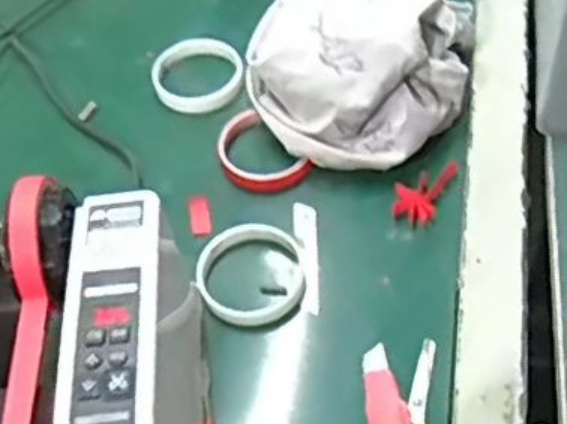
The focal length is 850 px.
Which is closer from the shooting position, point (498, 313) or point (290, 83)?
point (498, 313)

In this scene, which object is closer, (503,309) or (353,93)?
(503,309)

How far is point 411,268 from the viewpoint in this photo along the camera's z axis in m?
0.66

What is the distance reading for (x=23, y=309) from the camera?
0.52 meters

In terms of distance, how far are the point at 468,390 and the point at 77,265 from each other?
0.916ft

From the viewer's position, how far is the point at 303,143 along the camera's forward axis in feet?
2.33

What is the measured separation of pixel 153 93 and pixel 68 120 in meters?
0.08

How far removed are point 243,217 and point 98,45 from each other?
271 millimetres

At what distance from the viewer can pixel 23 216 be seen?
517 millimetres

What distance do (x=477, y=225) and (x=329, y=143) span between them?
138mm

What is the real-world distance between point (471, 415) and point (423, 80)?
0.28 metres

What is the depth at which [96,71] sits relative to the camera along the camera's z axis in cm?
83.8

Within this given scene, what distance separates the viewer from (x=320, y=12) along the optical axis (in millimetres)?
718

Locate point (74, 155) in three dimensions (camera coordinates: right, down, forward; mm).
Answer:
(-186, -50, 761)

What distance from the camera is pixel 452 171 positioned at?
0.70m

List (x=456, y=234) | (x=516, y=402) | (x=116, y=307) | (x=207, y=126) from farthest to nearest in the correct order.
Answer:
(x=207, y=126)
(x=456, y=234)
(x=516, y=402)
(x=116, y=307)

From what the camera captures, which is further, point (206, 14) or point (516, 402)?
point (206, 14)

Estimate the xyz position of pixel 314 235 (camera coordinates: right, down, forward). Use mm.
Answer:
(25, 20, 684)

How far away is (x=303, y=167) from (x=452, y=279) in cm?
16.1

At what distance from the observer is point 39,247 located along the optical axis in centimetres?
51.7

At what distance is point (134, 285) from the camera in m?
0.50

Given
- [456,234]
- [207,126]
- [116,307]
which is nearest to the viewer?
[116,307]

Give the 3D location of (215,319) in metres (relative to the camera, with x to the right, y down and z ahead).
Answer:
(-0.053, 0.084, 0.654)
